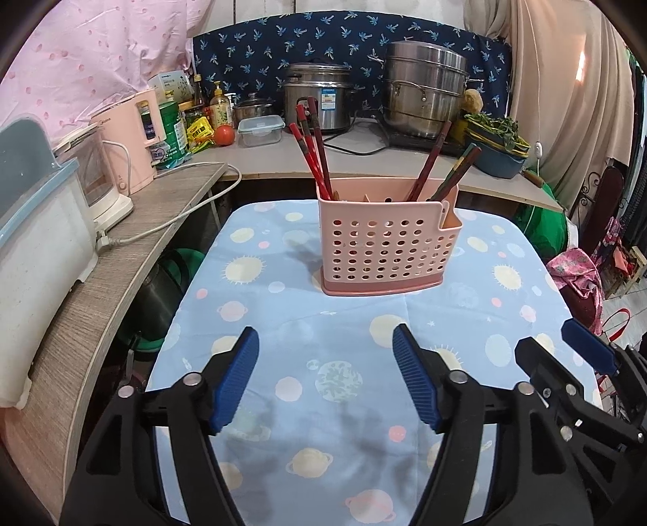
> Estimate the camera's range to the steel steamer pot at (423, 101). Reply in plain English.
Roughly 583 millimeters from the viewpoint.
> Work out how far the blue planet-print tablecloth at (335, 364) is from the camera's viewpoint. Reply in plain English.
It's 272 millimeters away.
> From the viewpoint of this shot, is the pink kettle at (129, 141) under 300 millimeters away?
No
